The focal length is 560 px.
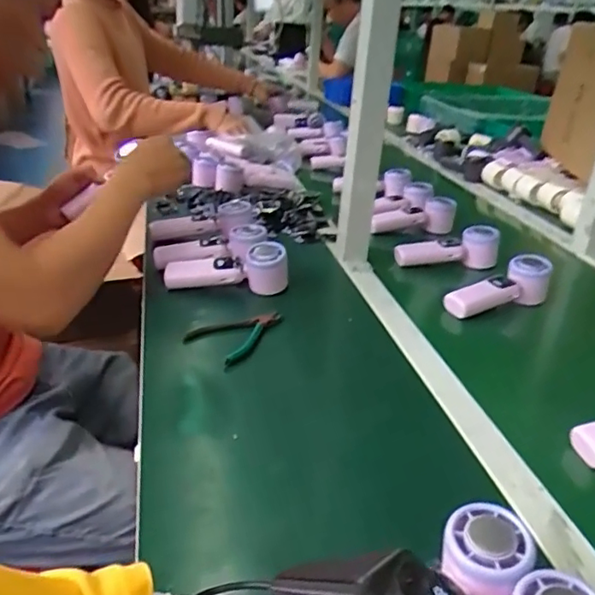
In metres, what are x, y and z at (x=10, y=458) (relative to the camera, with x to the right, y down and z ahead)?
(-0.370, 0.208, 0.722)

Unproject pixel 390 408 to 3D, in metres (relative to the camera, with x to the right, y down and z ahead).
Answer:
(0.108, 0.129, 0.654)

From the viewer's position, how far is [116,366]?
2.981ft

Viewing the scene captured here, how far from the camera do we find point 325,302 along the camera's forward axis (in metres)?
0.743

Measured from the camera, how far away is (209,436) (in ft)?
1.707

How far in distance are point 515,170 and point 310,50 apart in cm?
165.8

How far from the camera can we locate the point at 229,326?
697mm

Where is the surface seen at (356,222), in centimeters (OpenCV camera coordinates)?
(9.2, -11.6, 87.1)

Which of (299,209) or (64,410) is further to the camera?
(299,209)

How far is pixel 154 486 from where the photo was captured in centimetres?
51.0

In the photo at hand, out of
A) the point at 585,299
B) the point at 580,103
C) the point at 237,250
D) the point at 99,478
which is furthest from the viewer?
the point at 580,103

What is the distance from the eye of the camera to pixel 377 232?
1029mm

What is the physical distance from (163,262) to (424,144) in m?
1.077

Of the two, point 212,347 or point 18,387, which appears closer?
point 212,347

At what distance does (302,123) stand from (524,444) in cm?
113.0

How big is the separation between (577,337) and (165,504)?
860 mm

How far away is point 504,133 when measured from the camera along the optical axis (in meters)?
1.566

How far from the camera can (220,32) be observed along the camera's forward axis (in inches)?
72.29

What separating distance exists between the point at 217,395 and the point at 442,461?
0.264 m

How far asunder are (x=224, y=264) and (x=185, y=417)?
0.287 metres

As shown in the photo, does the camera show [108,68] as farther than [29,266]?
Yes

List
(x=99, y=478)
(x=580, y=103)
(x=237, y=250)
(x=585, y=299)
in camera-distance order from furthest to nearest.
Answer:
(x=580, y=103), (x=585, y=299), (x=237, y=250), (x=99, y=478)

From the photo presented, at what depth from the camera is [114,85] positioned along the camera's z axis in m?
1.314
